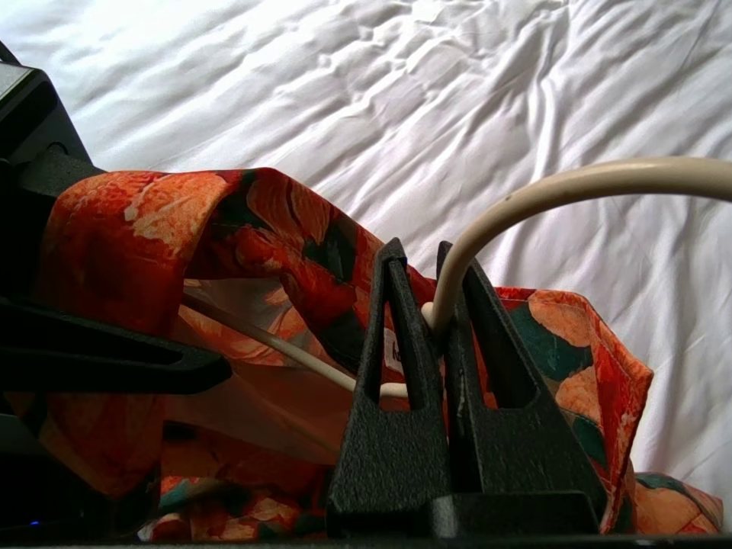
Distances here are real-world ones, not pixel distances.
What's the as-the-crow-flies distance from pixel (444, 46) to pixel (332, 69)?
about 14.0 cm
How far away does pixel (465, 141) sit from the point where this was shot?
about 54.9 cm
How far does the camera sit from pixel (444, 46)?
about 59.1 cm
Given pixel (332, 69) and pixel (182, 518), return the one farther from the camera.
pixel (332, 69)
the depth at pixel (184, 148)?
about 58.1 cm
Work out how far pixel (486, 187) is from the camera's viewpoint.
about 53.1 cm
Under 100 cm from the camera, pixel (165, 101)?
yes
